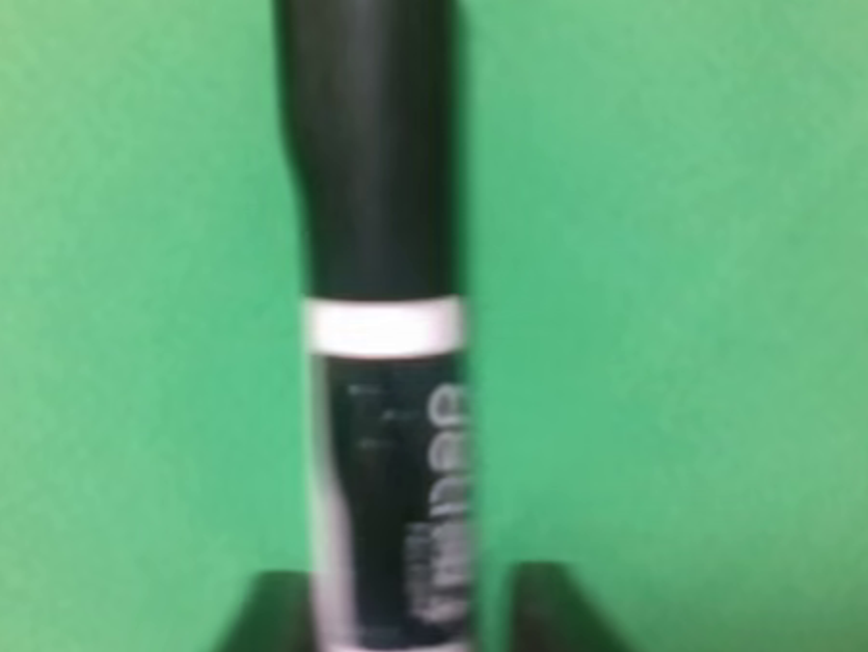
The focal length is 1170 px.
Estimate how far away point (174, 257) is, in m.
0.12
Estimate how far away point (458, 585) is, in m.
0.11
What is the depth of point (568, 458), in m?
0.13
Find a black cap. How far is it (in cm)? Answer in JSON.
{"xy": [363, 6], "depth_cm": 10.2}
